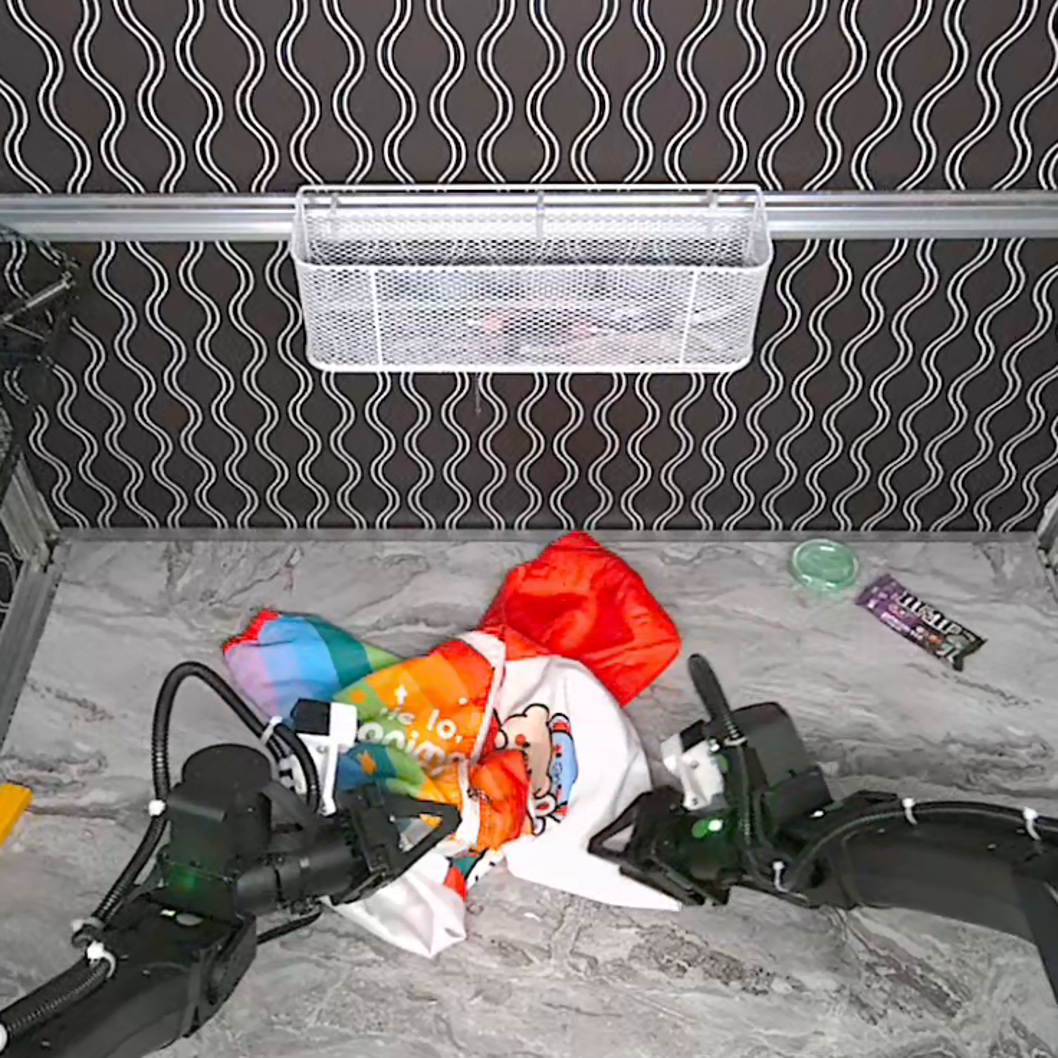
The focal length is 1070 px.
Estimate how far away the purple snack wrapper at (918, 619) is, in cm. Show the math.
Actual size ≈ 13.0 cm
Edges: (864, 585), (973, 653)
Apparent size = √((973 − 864)² + (653 − 585)²) = 128 px
Depth = focal length × actual size / apparent size = 1070 × 13.0 / 128 = 108.7 cm
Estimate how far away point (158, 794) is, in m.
0.67
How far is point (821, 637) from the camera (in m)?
1.13
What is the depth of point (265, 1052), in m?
0.87
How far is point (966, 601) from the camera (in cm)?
116.9
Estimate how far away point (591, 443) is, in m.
1.17
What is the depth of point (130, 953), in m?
0.61
